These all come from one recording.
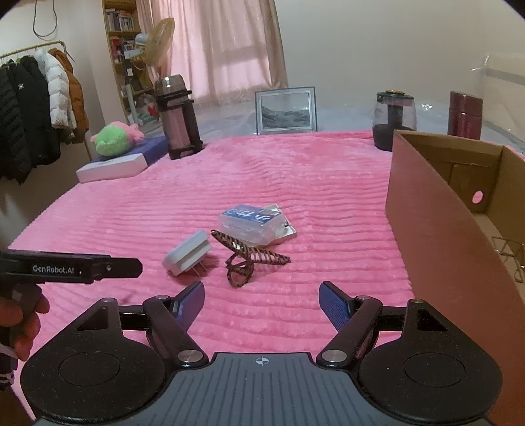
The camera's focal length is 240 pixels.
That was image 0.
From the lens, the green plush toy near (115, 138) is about 74.4 cm away.
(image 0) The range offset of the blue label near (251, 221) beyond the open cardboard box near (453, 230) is 18.0 cm.
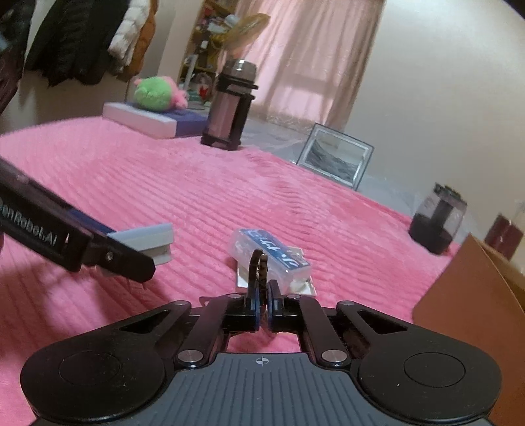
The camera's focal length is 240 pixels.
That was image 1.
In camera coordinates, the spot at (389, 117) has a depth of 107.1 cm.
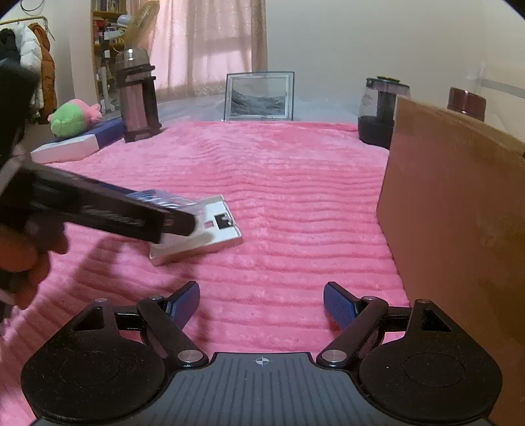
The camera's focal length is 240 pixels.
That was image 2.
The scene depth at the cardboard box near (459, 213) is 9.8 cm.
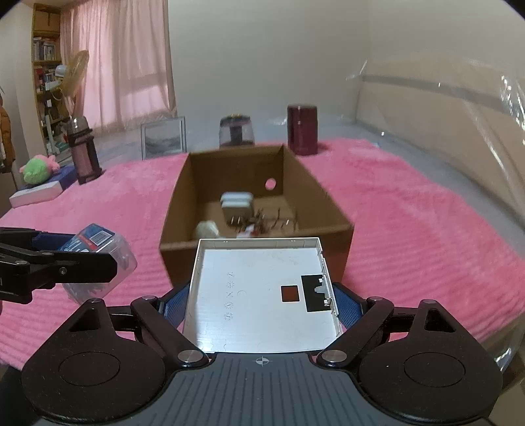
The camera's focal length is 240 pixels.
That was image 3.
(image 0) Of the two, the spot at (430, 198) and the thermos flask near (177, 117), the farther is the thermos flask near (177, 117).
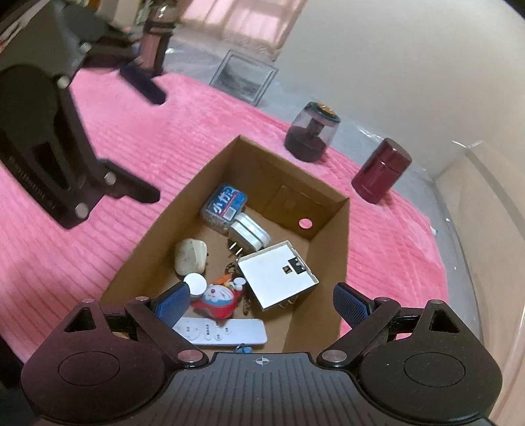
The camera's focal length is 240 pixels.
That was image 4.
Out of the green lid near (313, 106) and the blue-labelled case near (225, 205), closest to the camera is the blue-labelled case.
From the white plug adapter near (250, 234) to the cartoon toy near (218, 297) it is 10.4 cm.
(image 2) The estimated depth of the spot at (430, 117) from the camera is 12.1 cm.
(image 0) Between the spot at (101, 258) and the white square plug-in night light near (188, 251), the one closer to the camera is the spot at (101, 258).
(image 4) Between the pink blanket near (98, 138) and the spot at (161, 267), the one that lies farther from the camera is the pink blanket near (98, 138).
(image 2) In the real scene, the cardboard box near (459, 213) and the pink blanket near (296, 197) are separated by 20.0 cm, point to point.
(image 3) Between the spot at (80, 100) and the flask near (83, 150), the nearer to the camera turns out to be the flask near (83, 150).
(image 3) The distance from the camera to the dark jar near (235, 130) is 79.2 cm.
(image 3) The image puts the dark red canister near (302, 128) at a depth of 81.0 cm.
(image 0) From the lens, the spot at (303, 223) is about 35.9 cm away.
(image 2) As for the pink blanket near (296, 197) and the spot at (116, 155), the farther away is the spot at (116, 155).
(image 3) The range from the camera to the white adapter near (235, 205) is 46.5 cm.
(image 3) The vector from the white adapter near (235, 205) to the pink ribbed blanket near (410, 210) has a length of 40.9 cm.
